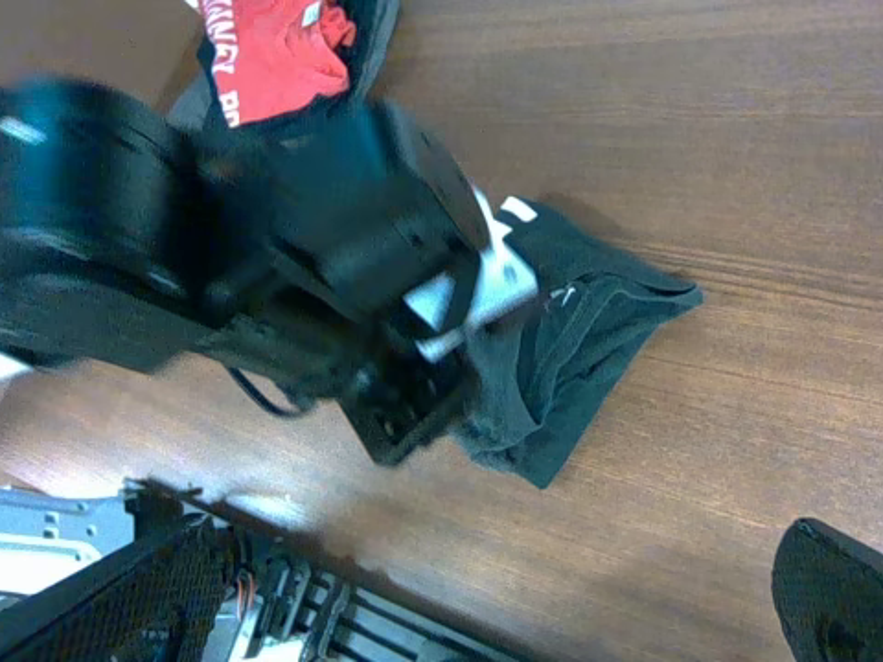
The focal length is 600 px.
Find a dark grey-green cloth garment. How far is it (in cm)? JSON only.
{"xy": [550, 365], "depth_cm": 50.3}
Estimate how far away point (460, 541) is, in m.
0.51
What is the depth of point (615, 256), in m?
0.52
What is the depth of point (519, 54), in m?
0.70
